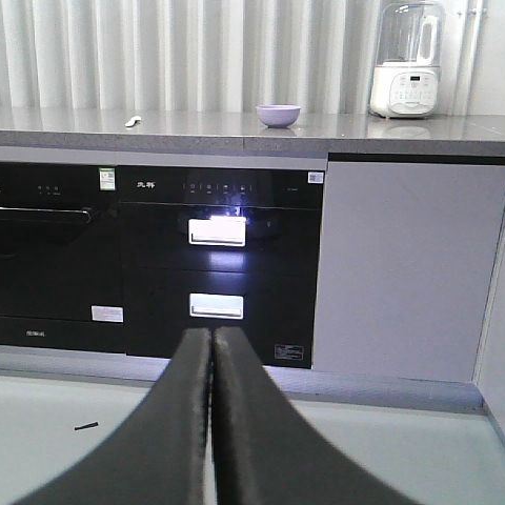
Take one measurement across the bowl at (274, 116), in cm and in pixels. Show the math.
Actual span ~ 11.5 cm
Edges: (258, 116), (298, 116)
Span in pixels = 298 - 258 = 40 px
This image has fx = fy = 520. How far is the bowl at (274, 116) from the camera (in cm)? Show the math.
Depth = focal length * actual span / span in pixels = 520 * 11.5 / 40 = 149.5 cm
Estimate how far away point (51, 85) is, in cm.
208.2
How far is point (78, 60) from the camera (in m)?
2.028
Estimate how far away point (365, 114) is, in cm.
191.0
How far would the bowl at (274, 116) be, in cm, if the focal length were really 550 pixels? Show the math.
Depth = focal length * actual span / span in pixels = 550 * 11.5 / 40 = 158.1 cm
